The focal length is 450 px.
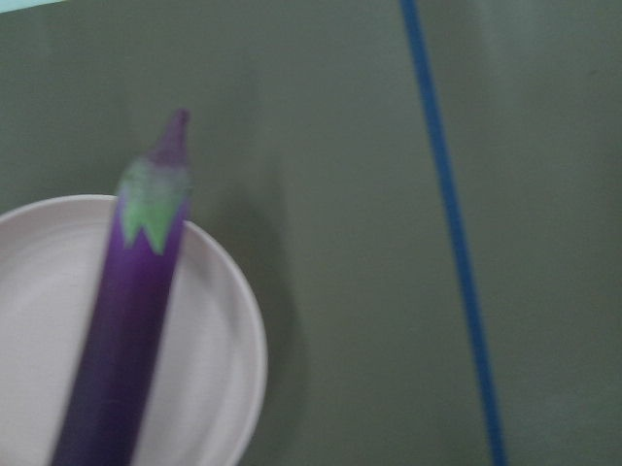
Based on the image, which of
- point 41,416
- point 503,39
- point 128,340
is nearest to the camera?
point 128,340

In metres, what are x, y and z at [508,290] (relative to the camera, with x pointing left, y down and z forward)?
(-0.129, 0.036, 0.293)

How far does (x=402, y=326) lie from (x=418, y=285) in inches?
1.10

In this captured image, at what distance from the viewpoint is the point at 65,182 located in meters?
0.275

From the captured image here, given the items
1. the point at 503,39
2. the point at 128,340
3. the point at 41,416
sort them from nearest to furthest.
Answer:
1. the point at 128,340
2. the point at 41,416
3. the point at 503,39

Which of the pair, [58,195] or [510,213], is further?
[510,213]

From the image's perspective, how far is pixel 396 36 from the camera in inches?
11.57

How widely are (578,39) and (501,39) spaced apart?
55 millimetres

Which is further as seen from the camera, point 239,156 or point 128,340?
point 239,156

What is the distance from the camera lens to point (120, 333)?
0.699 feet

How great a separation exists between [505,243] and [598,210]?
0.068m

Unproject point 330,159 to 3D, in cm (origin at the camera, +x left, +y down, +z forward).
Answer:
(-1.3, -4.8, 28.8)

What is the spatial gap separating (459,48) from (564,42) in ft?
0.241

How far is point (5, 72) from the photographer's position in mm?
275

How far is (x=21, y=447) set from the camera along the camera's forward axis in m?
0.260

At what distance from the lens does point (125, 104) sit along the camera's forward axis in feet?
0.918

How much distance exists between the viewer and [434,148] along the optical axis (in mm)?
293

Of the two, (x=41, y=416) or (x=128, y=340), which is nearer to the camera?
(x=128, y=340)

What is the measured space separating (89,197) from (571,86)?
313 millimetres

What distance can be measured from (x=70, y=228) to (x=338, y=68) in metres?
0.191

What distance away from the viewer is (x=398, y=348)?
0.944ft

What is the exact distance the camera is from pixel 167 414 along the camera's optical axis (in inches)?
10.60

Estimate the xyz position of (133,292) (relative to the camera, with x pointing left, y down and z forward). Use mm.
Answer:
(85, 28, 215)
